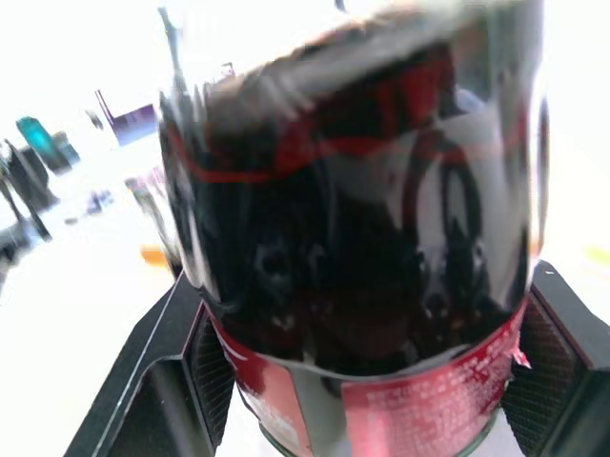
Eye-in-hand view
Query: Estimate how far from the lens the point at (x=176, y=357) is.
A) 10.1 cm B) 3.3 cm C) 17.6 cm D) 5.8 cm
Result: D) 5.8 cm
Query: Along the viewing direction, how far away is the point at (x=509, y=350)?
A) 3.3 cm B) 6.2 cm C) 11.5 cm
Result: B) 6.2 cm
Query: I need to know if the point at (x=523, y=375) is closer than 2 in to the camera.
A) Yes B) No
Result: B) No
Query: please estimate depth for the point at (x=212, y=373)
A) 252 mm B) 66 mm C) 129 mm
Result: B) 66 mm
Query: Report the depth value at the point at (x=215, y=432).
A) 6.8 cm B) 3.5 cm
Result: A) 6.8 cm
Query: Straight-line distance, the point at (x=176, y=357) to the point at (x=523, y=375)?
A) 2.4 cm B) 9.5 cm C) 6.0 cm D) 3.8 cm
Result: C) 6.0 cm
